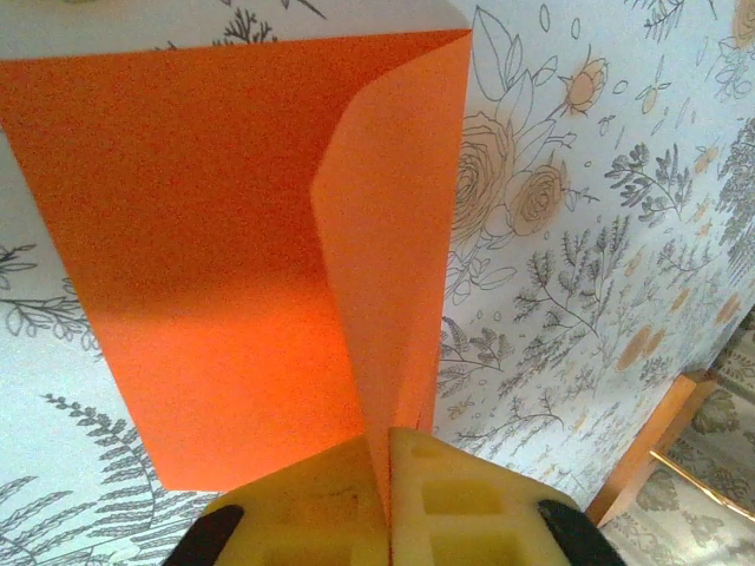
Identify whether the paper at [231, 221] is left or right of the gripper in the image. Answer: Should be left.
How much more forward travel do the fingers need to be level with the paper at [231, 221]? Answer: About 0.7in.
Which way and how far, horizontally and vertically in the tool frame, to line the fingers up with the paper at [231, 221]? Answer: Go 1.2in left and 1.7in up.
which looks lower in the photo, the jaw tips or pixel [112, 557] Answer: In the photo, pixel [112, 557] appears lower than the jaw tips.
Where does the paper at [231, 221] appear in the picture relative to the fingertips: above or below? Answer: The paper at [231, 221] appears above the fingertips in the picture.
